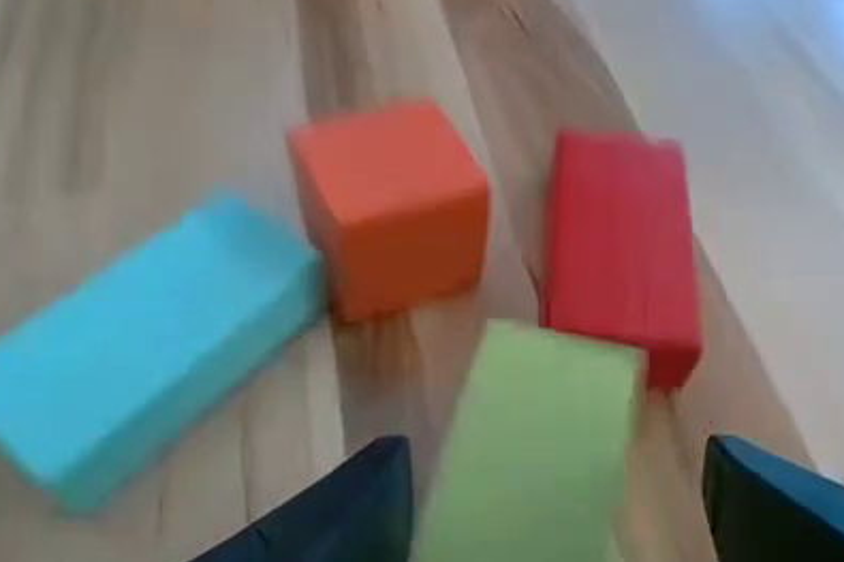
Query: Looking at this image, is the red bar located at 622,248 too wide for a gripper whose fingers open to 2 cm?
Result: yes
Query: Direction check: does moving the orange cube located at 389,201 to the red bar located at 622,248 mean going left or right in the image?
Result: right
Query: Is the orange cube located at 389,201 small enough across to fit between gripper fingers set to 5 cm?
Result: yes
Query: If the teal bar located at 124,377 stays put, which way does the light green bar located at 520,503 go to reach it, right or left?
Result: left
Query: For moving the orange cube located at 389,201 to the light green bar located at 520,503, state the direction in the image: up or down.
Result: down
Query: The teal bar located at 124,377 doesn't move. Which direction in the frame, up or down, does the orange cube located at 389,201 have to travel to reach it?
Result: down
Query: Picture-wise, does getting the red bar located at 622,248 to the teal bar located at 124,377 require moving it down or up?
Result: down
